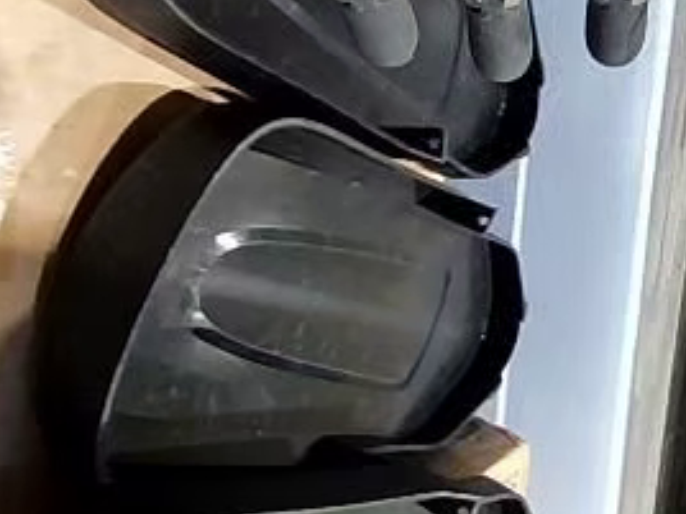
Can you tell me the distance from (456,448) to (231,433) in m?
0.126

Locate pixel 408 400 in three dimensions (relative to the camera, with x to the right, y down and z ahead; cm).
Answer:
(3.1, 6.7, 38.3)

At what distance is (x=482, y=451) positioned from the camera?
1.341ft

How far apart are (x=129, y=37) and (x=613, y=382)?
0.297 metres

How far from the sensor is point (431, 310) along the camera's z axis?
380 millimetres

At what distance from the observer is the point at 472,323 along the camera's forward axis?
15.75 inches

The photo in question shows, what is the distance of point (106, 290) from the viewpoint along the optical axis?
0.882ft

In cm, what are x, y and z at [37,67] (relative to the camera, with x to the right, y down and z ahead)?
(-8.8, -5.7, 26.7)

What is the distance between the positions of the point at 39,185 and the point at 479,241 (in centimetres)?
19.5

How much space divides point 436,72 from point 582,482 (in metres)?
0.250

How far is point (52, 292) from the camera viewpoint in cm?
28.2

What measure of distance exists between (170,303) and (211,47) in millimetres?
89

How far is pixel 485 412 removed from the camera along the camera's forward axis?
1.506 ft

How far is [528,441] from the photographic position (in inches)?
17.73

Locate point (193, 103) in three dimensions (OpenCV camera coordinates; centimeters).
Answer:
(-5.0, -5.4, 30.0)

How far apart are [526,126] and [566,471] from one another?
0.197 m

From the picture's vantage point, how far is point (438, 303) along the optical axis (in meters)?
0.383

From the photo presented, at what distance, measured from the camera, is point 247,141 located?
0.916 ft
